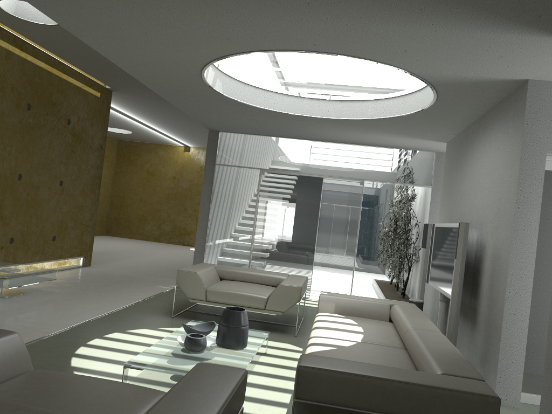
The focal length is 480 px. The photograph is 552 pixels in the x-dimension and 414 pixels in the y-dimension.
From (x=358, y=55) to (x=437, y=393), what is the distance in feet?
8.68

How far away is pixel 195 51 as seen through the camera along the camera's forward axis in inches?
168

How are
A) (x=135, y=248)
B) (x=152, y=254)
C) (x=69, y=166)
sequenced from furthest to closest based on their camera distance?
(x=135, y=248)
(x=152, y=254)
(x=69, y=166)

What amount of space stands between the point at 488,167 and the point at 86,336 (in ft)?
13.9

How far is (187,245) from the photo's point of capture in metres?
15.8

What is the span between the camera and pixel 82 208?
842 centimetres

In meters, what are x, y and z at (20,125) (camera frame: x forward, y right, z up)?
(6.61, -3.54, 1.13)

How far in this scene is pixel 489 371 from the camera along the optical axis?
411 cm

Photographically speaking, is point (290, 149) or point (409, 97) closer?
point (409, 97)

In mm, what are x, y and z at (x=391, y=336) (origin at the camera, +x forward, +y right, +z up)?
(4046, 979, -1097)

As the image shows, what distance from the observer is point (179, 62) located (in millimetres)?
4641

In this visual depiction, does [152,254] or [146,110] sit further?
[152,254]

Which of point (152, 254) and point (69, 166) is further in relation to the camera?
point (152, 254)

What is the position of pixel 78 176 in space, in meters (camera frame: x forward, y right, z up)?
(8.19, -3.38, 0.52)

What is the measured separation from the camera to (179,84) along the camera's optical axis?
5.52 m

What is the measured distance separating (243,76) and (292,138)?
2552mm

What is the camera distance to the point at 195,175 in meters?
15.9

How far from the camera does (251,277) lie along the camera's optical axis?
20.4 ft

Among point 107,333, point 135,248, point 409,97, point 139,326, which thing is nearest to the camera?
point 107,333

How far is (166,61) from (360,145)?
4.27m

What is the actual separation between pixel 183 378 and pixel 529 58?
3269mm

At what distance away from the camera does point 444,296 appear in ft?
17.6

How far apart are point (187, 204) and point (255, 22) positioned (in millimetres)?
12781
